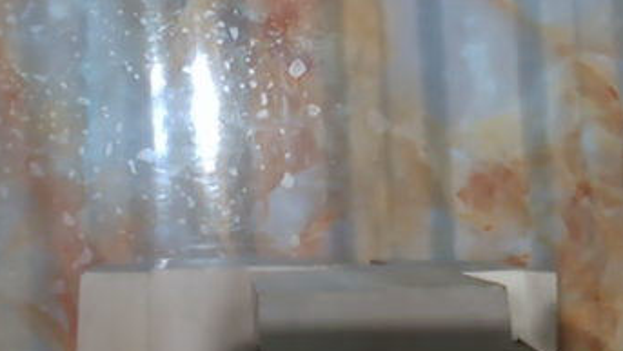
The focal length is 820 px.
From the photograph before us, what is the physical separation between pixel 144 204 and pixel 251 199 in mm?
49

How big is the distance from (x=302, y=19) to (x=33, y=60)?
0.124 m

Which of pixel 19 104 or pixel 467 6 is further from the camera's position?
pixel 467 6

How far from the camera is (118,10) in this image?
1.210 feet

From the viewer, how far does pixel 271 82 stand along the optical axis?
0.375m

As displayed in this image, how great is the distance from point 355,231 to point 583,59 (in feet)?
0.434

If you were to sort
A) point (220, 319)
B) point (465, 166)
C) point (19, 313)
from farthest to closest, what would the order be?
point (465, 166) → point (19, 313) → point (220, 319)

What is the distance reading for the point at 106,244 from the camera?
36.3 centimetres

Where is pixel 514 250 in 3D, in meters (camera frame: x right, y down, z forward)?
(0.092, 0.034, 0.383)

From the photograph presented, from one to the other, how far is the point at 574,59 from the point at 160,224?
0.671 ft

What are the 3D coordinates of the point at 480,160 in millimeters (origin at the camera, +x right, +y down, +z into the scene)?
(77, -7, 384)

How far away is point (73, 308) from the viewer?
14.17 inches

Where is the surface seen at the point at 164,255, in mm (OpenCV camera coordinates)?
(-66, 36, 366)

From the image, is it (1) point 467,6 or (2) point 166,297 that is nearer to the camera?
(2) point 166,297

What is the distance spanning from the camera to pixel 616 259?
38.8 cm

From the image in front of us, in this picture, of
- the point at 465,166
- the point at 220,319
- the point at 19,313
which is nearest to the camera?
the point at 220,319

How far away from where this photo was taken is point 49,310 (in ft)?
1.176

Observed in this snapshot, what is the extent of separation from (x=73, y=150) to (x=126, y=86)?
37mm

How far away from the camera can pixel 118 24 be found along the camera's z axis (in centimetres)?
36.9

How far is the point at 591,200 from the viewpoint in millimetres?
388

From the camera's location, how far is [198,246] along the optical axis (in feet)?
1.206

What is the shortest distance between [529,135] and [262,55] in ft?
0.418
